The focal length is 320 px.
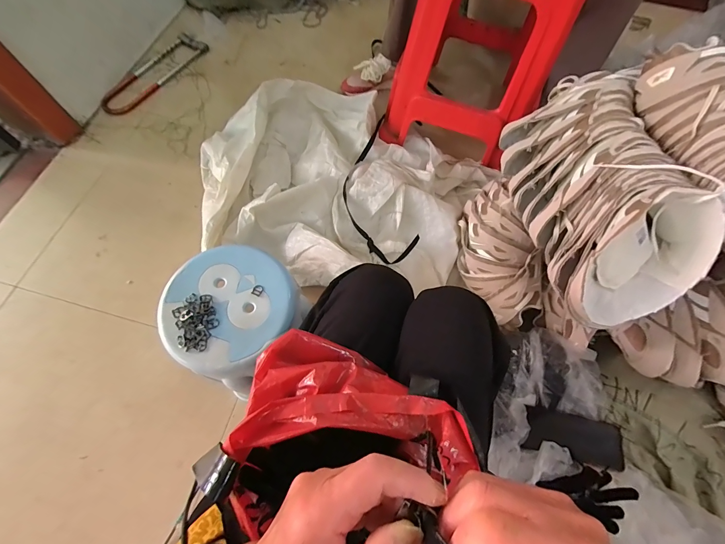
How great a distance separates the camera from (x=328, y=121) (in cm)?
100.3

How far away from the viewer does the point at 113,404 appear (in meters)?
0.661

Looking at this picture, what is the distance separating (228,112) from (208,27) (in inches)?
14.80

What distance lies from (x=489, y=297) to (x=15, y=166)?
1.252 metres

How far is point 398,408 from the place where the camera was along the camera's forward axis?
0.276 meters

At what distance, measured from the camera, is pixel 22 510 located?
1.960ft

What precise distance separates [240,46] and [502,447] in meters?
1.376

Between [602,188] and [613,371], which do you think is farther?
[613,371]

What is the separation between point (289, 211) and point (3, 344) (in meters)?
0.691

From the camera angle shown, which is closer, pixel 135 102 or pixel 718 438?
pixel 718 438

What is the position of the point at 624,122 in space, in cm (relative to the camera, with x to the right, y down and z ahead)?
(45.7, -26.0, 55.9)

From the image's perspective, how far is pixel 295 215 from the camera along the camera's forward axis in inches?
31.08

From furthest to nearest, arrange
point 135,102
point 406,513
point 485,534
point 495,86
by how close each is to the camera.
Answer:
point 495,86, point 135,102, point 406,513, point 485,534

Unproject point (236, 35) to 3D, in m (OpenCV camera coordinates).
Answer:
(-0.436, -0.821, 1.110)

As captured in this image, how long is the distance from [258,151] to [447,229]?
540mm

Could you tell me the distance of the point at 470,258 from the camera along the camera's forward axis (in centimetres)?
73.4

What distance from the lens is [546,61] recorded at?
691 millimetres

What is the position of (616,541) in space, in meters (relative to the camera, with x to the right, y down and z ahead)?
(0.369, 0.392, 0.466)

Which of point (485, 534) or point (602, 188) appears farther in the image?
point (602, 188)

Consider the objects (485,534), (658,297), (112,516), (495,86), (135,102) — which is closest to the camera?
(485,534)

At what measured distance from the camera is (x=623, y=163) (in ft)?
1.659

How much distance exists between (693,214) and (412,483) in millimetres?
574

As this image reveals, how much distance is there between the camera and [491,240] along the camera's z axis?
2.250 feet
